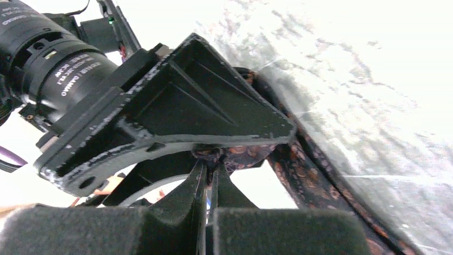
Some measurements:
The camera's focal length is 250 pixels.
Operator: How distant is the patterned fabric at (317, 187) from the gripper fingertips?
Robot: I estimate 2.6 in.
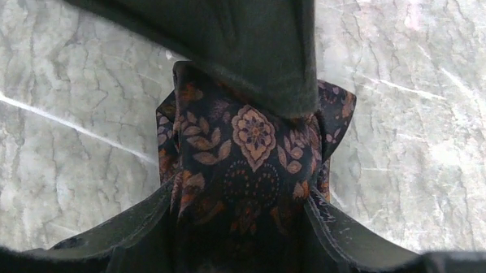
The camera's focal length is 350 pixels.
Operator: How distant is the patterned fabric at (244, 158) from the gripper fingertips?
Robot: I estimate 1.6 in.
